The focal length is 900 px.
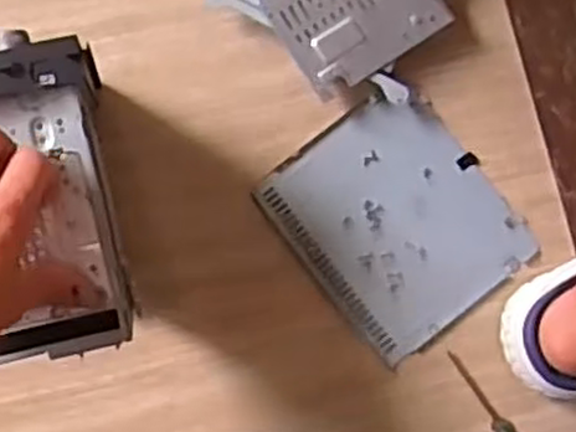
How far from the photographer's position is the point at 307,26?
2.191ft

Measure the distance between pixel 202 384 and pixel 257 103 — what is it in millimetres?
218

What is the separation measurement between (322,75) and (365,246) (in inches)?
5.31

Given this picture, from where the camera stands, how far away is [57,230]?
20.11 inches

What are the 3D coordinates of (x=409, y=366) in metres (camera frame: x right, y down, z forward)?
(0.092, 0.115, 0.703)

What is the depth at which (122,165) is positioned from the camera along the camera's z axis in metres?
0.693

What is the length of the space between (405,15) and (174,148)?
7.93 inches

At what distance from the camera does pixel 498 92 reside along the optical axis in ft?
2.324

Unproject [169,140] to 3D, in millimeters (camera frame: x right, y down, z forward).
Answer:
(-92, -58, 692)

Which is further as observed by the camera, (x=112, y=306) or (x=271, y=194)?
(x=271, y=194)

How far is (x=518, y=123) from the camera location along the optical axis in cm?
70.6

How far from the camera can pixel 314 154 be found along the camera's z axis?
0.697m

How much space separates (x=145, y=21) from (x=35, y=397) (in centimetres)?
29.9

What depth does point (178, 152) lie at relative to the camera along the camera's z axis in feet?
2.274

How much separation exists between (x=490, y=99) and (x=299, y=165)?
0.518 ft

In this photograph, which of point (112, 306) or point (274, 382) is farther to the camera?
point (274, 382)

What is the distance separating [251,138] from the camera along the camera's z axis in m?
0.689

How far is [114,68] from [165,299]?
7.23 inches

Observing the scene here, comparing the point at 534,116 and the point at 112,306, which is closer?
the point at 112,306

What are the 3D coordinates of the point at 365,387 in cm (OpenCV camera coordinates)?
(5.8, 13.1, 70.0)

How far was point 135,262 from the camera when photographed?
69.5cm
